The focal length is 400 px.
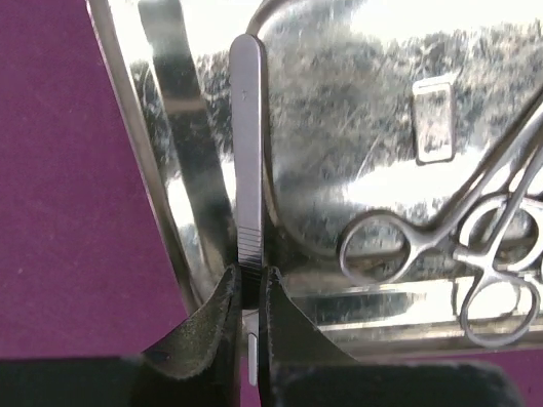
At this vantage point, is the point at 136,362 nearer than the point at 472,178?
Yes

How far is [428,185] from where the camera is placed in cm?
13.1

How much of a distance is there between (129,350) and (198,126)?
0.355 ft

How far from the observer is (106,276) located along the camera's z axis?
6.44 inches

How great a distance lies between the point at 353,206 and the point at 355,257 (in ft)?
0.066

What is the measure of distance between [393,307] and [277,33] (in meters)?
0.105

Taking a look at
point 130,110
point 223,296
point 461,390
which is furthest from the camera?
point 130,110

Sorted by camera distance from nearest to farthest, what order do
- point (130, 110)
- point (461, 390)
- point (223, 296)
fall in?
point (461, 390)
point (223, 296)
point (130, 110)

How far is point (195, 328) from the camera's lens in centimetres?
8.9

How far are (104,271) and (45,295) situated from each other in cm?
3.3

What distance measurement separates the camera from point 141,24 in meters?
0.123

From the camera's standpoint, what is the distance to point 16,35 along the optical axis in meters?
0.131

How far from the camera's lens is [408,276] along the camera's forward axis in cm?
14.4

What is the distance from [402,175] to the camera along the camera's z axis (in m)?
0.131

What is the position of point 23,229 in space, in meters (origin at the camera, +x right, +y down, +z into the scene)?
(-0.099, 0.010, 0.160)

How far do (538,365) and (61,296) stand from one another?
7.74 inches

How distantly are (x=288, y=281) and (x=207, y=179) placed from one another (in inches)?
1.93

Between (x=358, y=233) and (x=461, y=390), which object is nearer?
(x=461, y=390)

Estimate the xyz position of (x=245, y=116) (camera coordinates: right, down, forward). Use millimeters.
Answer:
(-8, -27, 126)

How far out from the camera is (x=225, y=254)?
0.495ft

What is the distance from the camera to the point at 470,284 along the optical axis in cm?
14.1

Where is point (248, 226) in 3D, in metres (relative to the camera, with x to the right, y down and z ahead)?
(-0.008, 0.008, 0.136)

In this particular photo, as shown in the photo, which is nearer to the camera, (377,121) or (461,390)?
(461,390)
